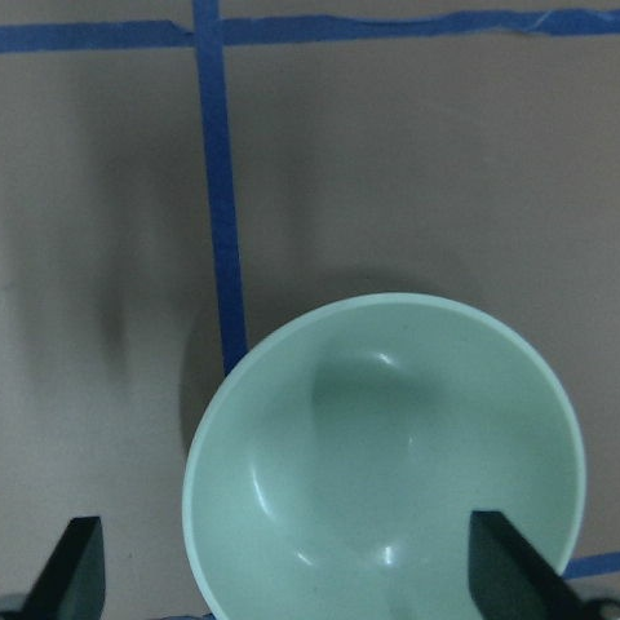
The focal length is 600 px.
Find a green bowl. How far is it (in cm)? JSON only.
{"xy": [392, 413], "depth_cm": 23.9}
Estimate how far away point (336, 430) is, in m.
0.24
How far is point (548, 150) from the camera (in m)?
0.24
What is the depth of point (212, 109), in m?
0.23
